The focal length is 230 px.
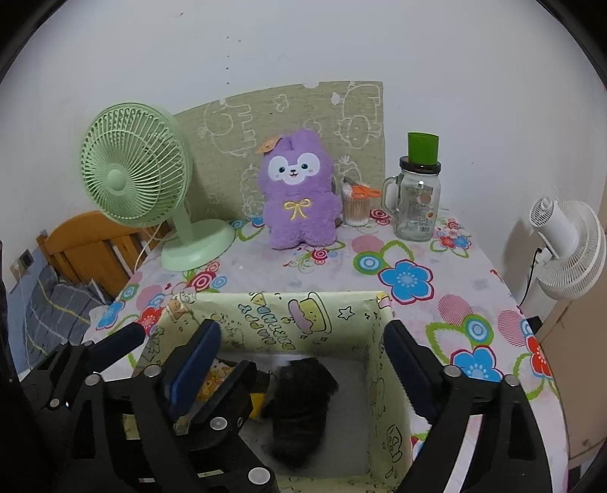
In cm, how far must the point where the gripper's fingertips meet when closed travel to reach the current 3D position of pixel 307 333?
8.1

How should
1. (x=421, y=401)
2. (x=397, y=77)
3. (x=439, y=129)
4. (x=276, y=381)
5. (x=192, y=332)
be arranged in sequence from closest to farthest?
1. (x=421, y=401)
2. (x=276, y=381)
3. (x=192, y=332)
4. (x=397, y=77)
5. (x=439, y=129)

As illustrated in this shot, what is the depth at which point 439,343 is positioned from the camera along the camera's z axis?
0.737ft

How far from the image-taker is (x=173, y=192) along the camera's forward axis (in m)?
0.305

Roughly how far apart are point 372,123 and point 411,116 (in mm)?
87

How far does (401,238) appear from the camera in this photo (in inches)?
15.51

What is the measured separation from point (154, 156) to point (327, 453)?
389mm

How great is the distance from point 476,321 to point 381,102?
1.366 ft

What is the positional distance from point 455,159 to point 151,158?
58.1cm

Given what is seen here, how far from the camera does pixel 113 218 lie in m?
0.308

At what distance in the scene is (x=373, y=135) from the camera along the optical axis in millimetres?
409

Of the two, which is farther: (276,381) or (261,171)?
(261,171)

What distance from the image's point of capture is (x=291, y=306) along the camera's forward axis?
0.621 ft

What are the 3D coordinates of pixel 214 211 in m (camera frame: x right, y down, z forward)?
(-0.214, -0.119, 0.539)

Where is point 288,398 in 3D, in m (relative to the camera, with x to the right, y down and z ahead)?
(-0.011, 0.117, 0.172)

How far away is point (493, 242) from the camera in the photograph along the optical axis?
0.522m

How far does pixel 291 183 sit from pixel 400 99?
0.287 meters

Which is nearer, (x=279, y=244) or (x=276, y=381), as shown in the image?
(x=276, y=381)

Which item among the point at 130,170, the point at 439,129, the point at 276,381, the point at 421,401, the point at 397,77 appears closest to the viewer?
the point at 421,401

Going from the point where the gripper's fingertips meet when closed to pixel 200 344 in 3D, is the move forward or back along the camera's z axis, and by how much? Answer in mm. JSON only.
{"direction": "back", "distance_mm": 39}

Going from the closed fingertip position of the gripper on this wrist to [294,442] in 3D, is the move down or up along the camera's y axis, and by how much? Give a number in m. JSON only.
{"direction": "down", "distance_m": 0.112}

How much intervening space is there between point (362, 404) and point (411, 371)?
0.143 m

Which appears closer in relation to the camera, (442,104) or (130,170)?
(130,170)

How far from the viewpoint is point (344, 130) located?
40.8 centimetres

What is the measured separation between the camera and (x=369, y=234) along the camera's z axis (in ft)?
1.368

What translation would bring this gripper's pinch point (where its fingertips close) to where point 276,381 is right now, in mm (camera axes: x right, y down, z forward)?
(-23, 72, 59)

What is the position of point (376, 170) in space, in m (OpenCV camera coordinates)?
(0.158, -0.190, 0.453)
